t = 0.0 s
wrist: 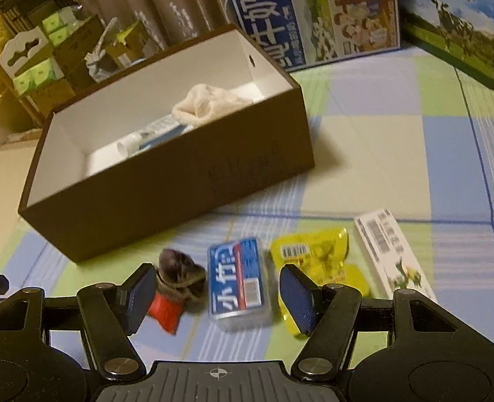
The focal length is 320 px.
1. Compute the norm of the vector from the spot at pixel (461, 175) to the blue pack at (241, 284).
278mm.
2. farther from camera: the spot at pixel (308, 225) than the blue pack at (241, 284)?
Yes.
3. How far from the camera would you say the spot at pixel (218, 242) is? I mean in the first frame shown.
369mm.
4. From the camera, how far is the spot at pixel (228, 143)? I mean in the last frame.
332mm.
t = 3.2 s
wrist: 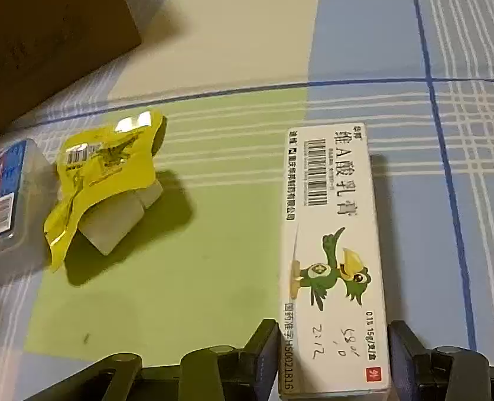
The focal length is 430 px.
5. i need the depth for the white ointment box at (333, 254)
147mm.
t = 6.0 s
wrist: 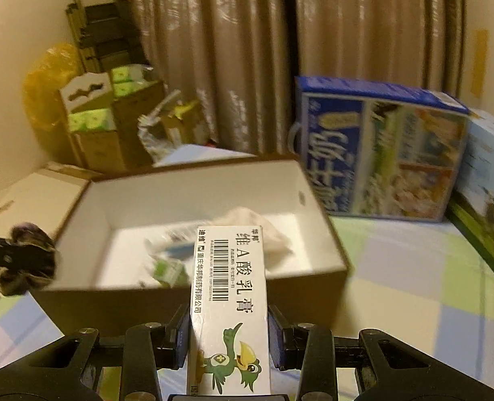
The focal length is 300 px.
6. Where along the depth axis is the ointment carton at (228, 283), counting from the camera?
135mm.
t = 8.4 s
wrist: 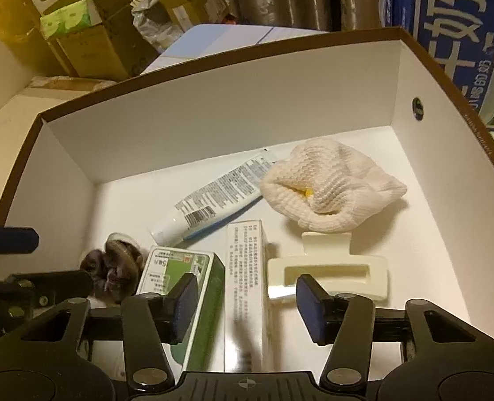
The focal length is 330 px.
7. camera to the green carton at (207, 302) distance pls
230mm.
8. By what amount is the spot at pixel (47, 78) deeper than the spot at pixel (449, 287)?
1017mm.
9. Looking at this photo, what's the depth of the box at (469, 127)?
171mm.
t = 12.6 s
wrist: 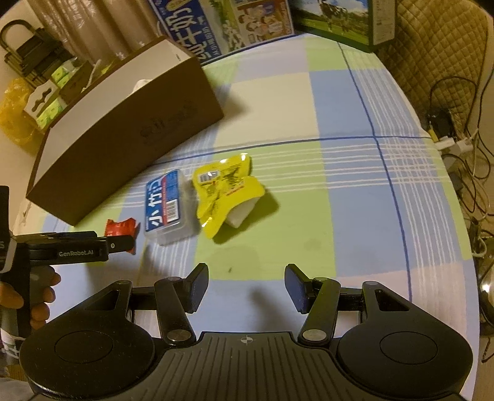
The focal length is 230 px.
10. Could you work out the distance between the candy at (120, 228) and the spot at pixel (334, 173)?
275mm.
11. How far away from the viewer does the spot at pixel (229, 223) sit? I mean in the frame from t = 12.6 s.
241mm.
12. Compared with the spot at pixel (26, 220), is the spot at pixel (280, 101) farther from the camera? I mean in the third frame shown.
Yes.
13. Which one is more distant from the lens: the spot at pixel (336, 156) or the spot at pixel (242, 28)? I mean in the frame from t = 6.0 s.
The spot at pixel (242, 28).
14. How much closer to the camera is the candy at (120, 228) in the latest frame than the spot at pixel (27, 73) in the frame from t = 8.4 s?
1022mm.
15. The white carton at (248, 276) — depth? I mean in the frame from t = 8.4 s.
220mm.
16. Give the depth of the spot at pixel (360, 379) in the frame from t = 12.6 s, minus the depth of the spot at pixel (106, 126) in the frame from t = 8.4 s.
-249mm.
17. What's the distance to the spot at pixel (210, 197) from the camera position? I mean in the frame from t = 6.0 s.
497mm.
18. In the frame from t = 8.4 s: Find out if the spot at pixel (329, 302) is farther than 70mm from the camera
Yes.
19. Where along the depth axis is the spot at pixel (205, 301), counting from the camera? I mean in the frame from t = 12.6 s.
221mm.
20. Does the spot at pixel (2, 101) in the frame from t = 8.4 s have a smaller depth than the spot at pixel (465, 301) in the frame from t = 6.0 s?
No.
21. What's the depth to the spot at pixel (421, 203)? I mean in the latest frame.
201mm.
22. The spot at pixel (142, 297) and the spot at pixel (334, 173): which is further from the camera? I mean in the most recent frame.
The spot at pixel (334, 173).
